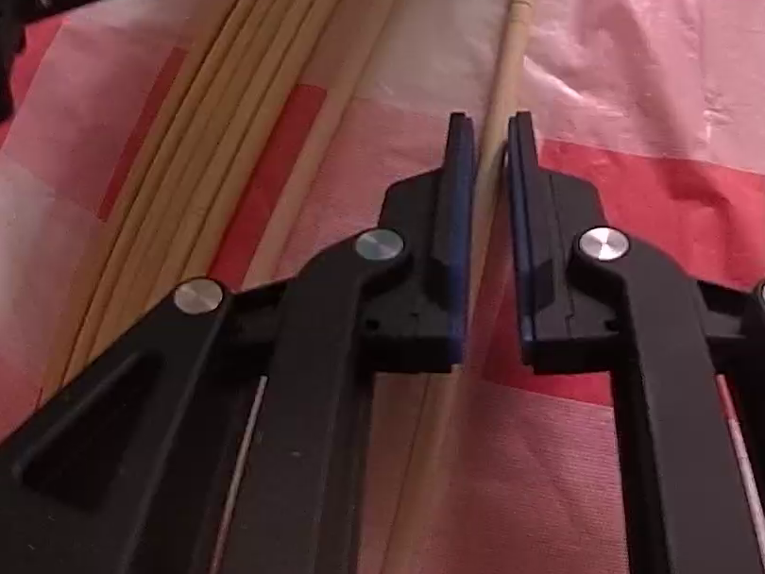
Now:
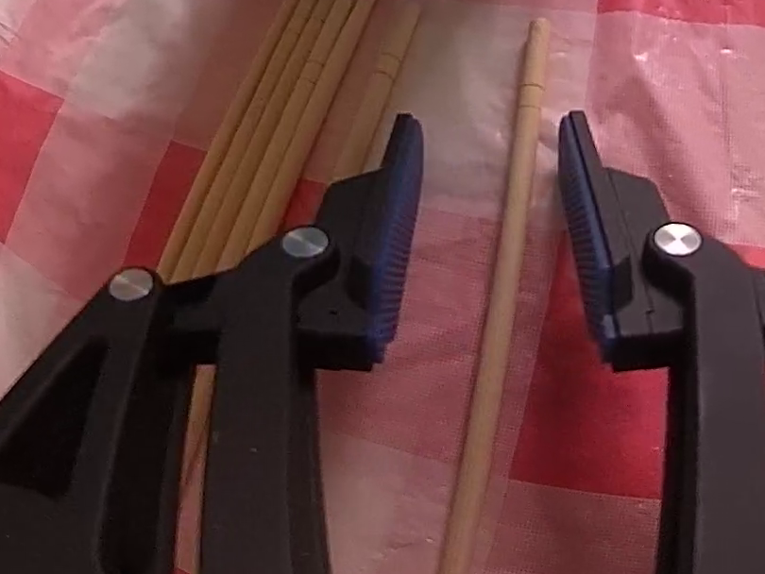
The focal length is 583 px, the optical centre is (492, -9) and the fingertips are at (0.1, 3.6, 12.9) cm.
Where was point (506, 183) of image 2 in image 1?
[492, 92]
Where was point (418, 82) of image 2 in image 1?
out of view
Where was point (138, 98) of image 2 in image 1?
[144, 8]
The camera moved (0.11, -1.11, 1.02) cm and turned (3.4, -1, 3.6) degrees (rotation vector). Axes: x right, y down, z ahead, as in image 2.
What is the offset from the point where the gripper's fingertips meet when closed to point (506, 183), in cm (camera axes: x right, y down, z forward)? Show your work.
Same point in image 1: (492, 92)
Lens distortion: too large to triangulate
Depth ≈ 12.5 cm
Right of the camera ≈ 0.3 cm
Down from the camera ≈ 4.3 cm
From the fingertips = (right, down, depth) - fingertips = (0.3, 4.3, 12.5) - (0.1, 3.6, 12.9) = (0.2, 0.7, -0.4) cm
Between the fingers? yes
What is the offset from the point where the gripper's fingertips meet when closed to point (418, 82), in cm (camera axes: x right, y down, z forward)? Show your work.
Same point in image 1: out of view, so can't triangulate
Depth ≈ 14.4 cm
Right of the camera = (x - centre x) · depth / focal length = (418 - 492) · 14.4 / 583 = -1.8 cm
Down from the camera = (y - centre y) · depth / focal length = (82 - (-9)) · 14.4 / 583 = 2.2 cm
From the fingertips = (right, down, depth) - fingertips = (-1.8, 2.2, 14.4) - (0.1, 3.6, 12.9) = (-1.9, -1.4, 1.5) cm
Between the fingers? no
